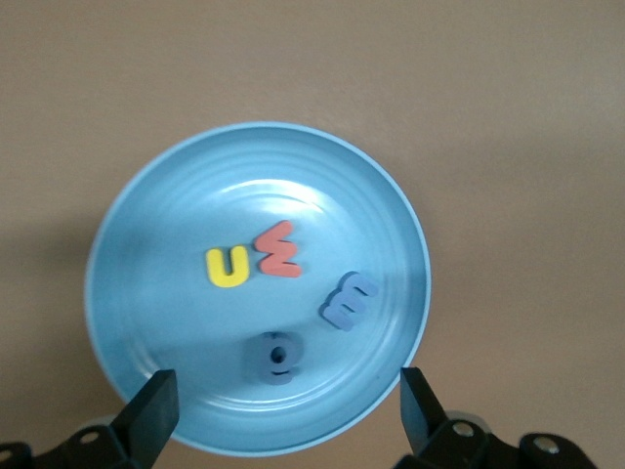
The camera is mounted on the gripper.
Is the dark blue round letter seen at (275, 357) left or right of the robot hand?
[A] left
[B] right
[A]
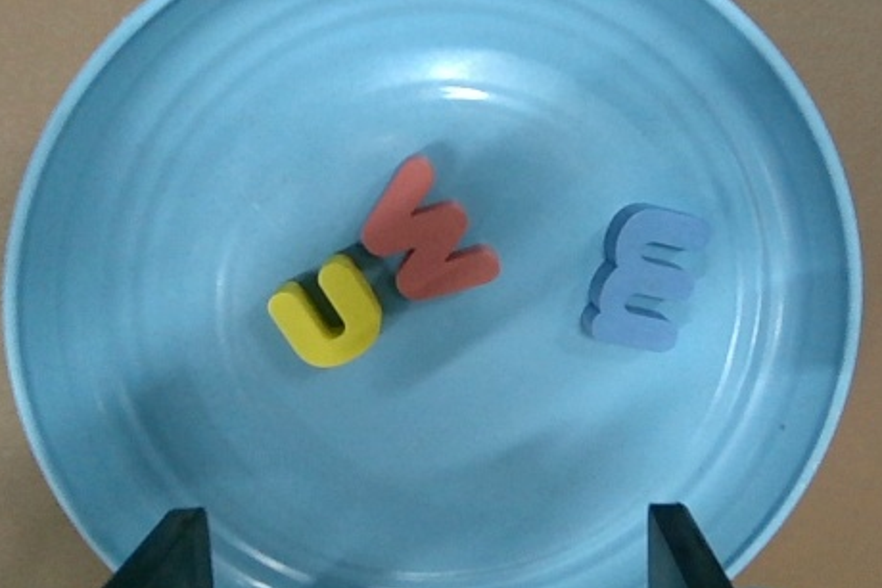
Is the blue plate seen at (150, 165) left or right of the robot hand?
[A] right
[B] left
[B]
